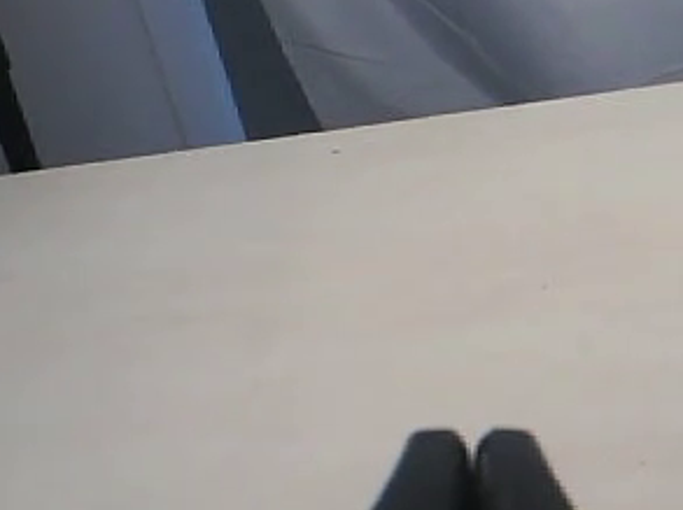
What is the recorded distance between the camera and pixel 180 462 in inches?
18.52

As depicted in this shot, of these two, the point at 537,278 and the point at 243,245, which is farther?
the point at 243,245

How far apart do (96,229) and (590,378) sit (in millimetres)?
337

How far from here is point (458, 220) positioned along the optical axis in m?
0.58

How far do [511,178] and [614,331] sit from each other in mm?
158

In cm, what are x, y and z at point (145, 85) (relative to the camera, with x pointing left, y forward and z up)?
(18.7, 112.4, 16.4)

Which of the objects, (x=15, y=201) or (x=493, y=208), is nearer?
(x=493, y=208)

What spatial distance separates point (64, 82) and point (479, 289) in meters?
0.73

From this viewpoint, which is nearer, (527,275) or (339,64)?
(527,275)

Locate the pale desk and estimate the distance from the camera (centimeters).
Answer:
(306, 282), 56.8 centimeters

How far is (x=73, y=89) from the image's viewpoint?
1146mm

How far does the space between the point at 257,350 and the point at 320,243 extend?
0.304 feet

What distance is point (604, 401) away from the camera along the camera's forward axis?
43.5cm

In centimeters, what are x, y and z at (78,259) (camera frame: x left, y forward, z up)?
(14.3, 65.1, -0.2)

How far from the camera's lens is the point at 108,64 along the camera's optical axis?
3.684 feet

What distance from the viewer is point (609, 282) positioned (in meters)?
0.50

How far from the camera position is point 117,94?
113.9 cm

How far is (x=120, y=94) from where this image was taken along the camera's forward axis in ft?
3.73
